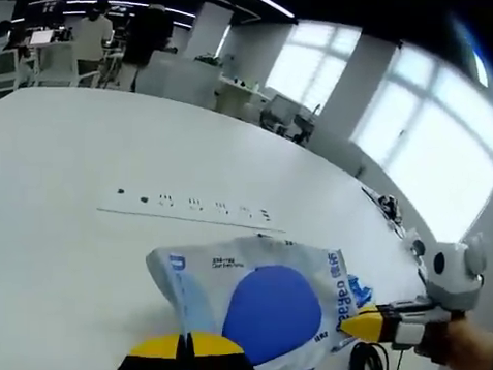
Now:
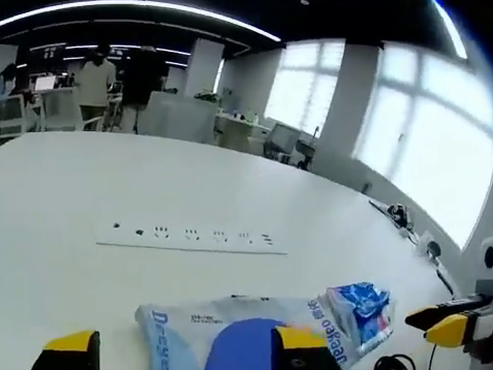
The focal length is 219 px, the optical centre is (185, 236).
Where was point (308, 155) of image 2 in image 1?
[306, 130]
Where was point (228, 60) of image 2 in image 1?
[235, 26]
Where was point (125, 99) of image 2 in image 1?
[126, 58]
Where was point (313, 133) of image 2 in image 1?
[313, 110]
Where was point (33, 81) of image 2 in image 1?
[29, 35]
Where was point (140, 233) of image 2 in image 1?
[144, 200]
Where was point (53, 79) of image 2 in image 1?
[50, 33]
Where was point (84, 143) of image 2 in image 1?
[83, 101]
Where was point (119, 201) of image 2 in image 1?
[121, 164]
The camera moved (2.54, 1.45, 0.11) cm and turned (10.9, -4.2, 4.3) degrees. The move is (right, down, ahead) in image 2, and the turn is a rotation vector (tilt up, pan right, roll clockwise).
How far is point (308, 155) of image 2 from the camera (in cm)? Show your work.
Same point in image 1: (306, 130)
Lens distortion: too large to triangulate
Depth ≈ 230.4 cm
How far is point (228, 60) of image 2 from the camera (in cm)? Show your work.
Same point in image 1: (235, 26)
Lens distortion: too large to triangulate
Depth ≈ 484.7 cm
